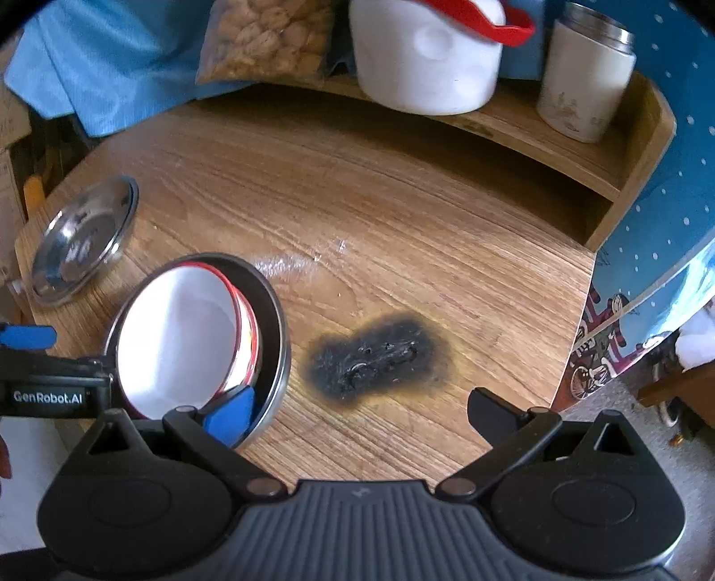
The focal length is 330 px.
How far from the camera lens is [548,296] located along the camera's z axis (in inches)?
8.40

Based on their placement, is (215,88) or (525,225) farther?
(215,88)

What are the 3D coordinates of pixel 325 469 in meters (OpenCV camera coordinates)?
(-0.021, 0.091, 0.174)

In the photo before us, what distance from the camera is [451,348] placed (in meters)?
0.202

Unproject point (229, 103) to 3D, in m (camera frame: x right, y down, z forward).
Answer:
(-0.190, -0.296, 0.376)

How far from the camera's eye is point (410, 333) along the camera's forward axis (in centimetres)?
20.9

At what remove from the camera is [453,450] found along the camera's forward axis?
17.3 centimetres

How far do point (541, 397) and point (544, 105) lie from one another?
0.222 metres

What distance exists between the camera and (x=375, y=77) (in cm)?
19.6

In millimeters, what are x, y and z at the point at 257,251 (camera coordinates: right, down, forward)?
(-82, -46, 247)

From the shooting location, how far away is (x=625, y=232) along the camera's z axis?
28.5cm

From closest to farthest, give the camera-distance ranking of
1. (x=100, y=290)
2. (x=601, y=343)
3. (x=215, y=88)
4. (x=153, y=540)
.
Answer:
(x=153, y=540)
(x=100, y=290)
(x=215, y=88)
(x=601, y=343)

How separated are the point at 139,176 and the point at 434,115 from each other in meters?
0.350

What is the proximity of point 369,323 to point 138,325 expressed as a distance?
14.5 centimetres

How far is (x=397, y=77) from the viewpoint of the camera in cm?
18.4

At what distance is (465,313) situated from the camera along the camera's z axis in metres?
0.213

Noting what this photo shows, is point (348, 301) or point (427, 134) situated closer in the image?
point (348, 301)

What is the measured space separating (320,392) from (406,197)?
0.171 meters

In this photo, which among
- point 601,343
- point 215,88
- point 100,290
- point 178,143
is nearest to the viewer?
point 100,290

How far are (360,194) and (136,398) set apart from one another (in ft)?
0.744

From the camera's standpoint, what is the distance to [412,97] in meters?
0.194

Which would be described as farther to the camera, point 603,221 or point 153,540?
point 603,221

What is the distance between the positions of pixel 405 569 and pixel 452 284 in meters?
0.203
